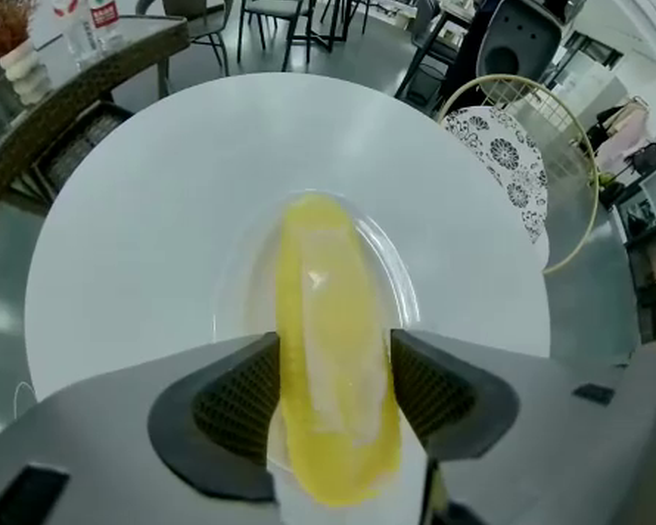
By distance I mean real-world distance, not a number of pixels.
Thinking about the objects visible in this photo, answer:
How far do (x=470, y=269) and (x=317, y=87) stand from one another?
279 millimetres

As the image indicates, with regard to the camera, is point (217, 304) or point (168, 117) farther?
point (168, 117)

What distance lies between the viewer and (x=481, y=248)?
19.7 cm

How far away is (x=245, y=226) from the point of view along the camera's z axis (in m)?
0.164

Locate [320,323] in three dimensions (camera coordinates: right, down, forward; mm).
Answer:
(-4, 33, 119)

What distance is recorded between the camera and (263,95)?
0.690 feet

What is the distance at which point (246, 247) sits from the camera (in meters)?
0.160

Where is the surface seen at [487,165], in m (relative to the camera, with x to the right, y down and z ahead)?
(0.434, -0.248, 0.485)

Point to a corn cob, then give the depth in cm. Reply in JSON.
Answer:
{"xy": [320, 291], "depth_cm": 12.3}

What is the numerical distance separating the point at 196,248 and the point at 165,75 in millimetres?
644

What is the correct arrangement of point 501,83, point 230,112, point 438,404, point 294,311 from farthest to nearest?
1. point 501,83
2. point 230,112
3. point 294,311
4. point 438,404

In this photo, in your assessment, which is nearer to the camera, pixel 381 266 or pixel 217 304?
pixel 217 304

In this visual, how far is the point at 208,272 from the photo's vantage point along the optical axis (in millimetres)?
148

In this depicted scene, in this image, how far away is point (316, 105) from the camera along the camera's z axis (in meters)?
0.220

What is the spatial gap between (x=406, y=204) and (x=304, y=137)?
0.122 m

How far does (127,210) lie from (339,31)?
2806 mm

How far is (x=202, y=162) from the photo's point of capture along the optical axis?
0.170 meters

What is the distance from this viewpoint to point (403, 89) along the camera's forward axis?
4.362ft

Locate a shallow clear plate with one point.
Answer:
(412, 282)
